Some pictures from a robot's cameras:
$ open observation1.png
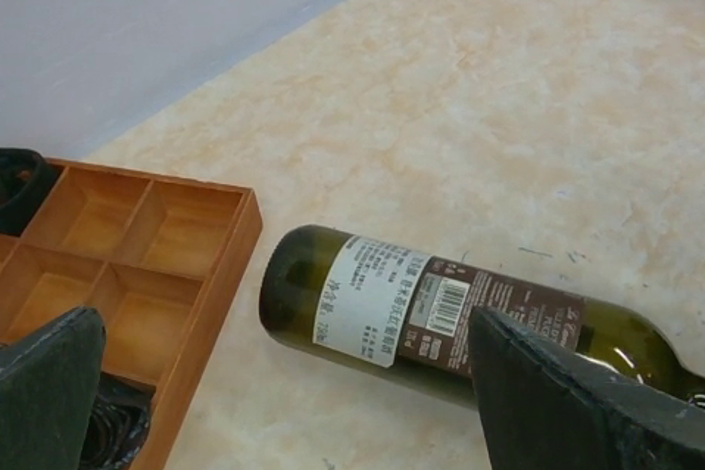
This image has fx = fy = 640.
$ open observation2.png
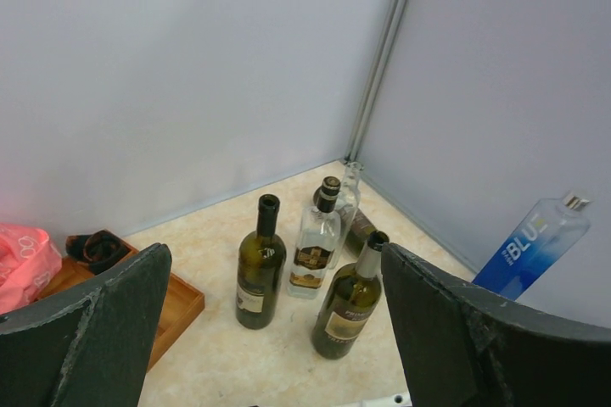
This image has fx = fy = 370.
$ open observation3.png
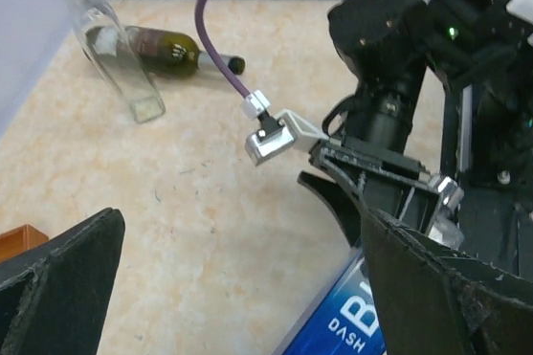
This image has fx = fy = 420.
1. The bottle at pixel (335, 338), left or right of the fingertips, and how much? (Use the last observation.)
Right: 78 mm.
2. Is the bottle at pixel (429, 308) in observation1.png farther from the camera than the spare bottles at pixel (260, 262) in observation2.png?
No.
